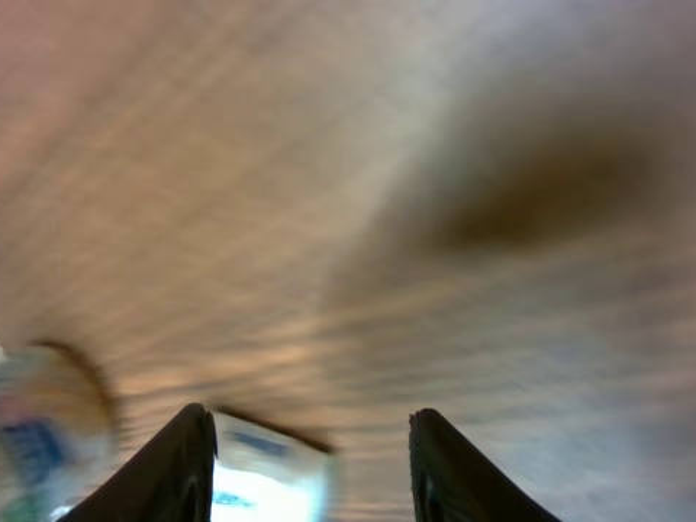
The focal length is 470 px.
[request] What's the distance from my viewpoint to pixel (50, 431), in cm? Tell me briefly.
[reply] It's about 16.4 cm away.
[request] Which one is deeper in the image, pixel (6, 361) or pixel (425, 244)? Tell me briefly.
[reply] pixel (6, 361)
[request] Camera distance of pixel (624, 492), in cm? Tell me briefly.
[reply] 13.4 cm or so.
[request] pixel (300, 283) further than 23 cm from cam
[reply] no
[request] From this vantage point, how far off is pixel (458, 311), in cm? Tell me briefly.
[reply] Close to 13.4 cm.
